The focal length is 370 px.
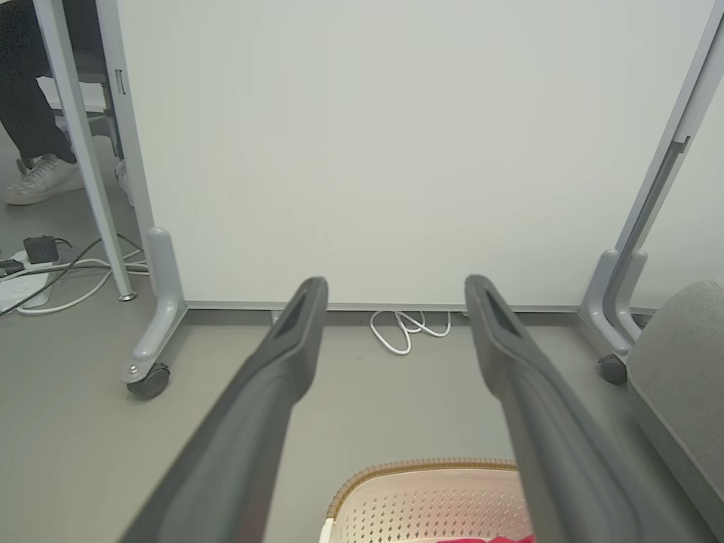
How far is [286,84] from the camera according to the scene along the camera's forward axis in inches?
23.68

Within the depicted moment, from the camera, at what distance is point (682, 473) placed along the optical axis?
498 mm

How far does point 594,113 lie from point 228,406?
786mm

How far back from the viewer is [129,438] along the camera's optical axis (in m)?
0.633

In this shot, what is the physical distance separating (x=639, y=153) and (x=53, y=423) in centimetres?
116.7

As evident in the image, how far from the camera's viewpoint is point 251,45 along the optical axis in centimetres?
57.3

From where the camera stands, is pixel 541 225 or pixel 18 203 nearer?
pixel 541 225

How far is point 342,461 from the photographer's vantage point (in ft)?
1.985

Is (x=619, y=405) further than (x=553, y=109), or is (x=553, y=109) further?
(x=619, y=405)

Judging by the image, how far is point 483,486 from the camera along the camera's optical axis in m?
0.450

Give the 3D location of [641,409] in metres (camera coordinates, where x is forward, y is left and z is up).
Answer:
(0.586, -0.486, -0.242)

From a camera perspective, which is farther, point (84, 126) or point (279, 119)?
point (84, 126)

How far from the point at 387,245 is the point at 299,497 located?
459 millimetres

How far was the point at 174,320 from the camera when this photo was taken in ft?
2.561

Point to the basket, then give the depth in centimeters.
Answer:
(430, 490), 45.2 centimeters

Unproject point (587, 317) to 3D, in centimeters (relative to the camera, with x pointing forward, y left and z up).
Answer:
(84.2, -55.2, -11.4)

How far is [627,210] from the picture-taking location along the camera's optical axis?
0.728m

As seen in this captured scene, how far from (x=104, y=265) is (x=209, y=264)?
18.96 inches
